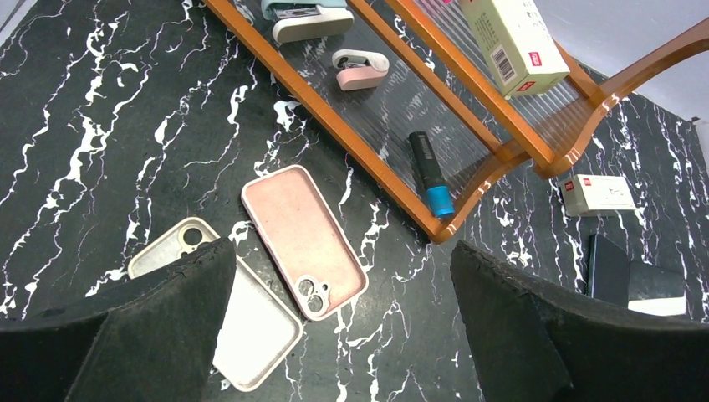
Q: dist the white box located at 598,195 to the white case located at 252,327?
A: Roughly 0.503 m in a straight line.
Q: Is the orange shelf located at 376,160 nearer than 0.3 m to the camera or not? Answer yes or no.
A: No
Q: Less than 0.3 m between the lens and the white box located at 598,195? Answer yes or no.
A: No
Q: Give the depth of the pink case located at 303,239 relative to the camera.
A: The camera is 0.363 m from the pink case located at 303,239.
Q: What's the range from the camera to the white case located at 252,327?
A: Roughly 0.324 m from the viewpoint.
